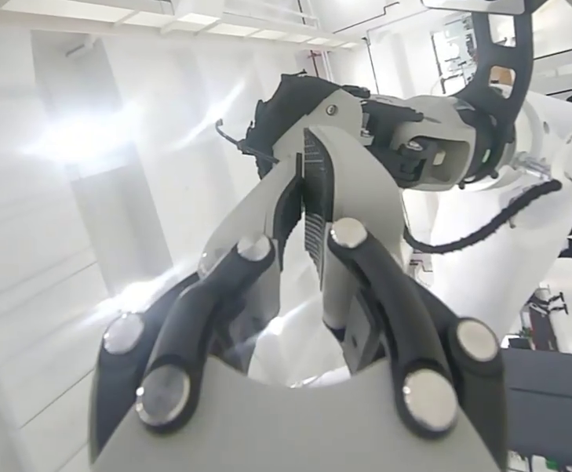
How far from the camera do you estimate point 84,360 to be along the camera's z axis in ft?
14.694

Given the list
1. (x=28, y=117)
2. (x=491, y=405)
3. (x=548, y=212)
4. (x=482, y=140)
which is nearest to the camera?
(x=491, y=405)

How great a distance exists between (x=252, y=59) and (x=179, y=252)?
3.499 m

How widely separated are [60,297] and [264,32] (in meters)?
4.865

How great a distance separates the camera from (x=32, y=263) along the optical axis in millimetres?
3853

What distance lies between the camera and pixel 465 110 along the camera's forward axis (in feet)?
0.626

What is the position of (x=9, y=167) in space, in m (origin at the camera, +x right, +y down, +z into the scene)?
(-2.738, -0.715, 3.505)

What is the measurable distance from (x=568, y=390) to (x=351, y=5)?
6909 mm

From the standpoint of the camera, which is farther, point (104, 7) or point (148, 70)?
point (148, 70)

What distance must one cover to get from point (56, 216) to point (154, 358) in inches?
179.06

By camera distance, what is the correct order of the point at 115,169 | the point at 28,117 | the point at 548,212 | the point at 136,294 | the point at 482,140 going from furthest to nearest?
the point at 136,294 → the point at 115,169 → the point at 28,117 → the point at 548,212 → the point at 482,140

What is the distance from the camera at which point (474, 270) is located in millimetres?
318

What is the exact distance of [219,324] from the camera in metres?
0.082

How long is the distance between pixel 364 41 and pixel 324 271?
25.713 ft

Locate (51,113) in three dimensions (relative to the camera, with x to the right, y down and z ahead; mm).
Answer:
(-2554, -1353, 3679)

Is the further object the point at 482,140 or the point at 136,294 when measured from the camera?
the point at 136,294

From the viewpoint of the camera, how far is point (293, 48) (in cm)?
651.6

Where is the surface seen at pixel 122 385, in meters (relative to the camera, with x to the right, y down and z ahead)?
(-0.030, 0.026, 0.074)

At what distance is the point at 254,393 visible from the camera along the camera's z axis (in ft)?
0.228

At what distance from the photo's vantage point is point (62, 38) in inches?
142.12

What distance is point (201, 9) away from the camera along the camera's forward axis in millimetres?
4429

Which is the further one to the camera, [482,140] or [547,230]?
[547,230]

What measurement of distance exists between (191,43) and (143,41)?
769 mm
